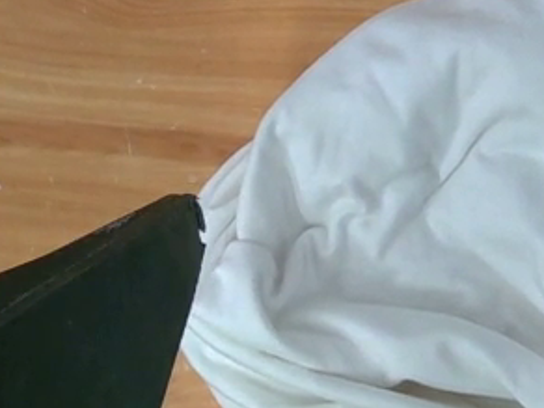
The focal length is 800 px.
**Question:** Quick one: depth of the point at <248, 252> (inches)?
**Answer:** 12.7 in

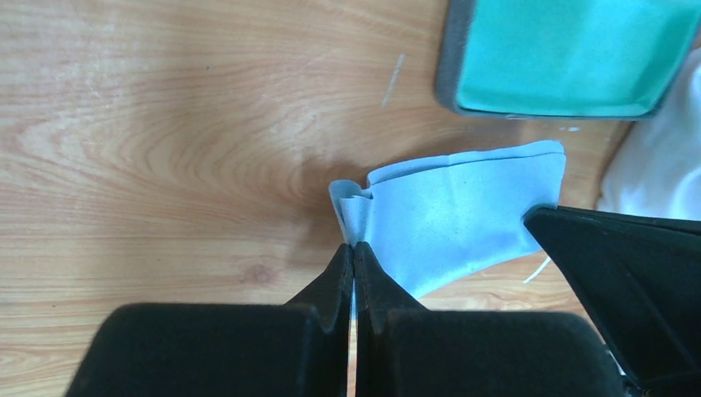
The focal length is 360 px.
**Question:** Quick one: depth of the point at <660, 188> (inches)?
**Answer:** 8.6 in

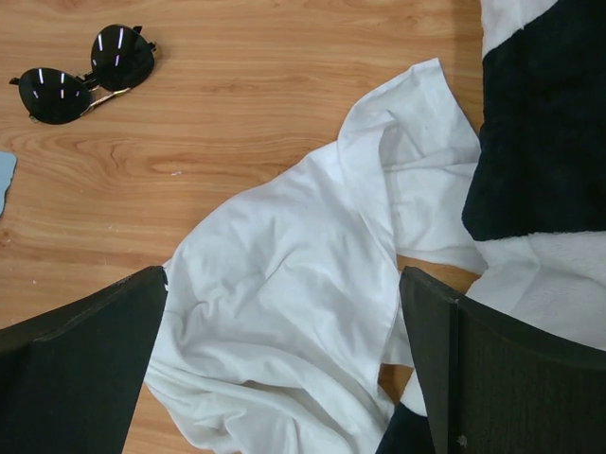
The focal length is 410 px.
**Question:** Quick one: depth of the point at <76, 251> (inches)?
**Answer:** 15.0 in

